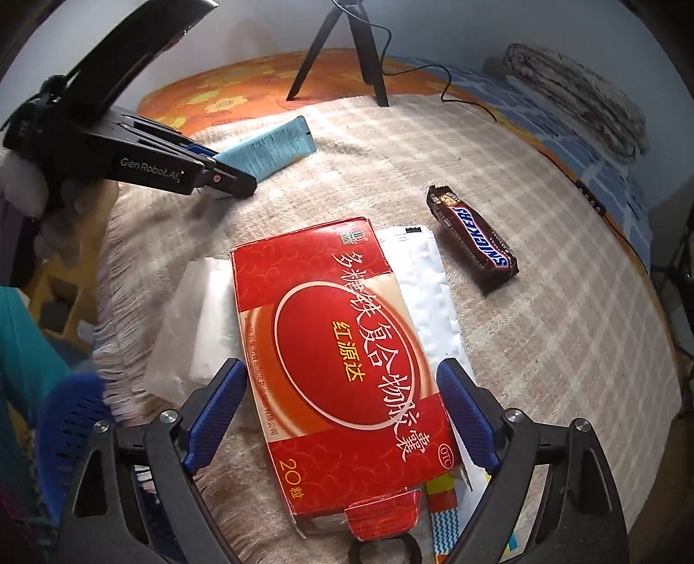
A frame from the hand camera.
What's the camera's distance to point x=190, y=132?
It's roughly 10.0 in from the lens.

Quick sanity check: the white pouch at x=430, y=286 more than 12 in out from the camera? Not visible? Then just say "N/A".
no

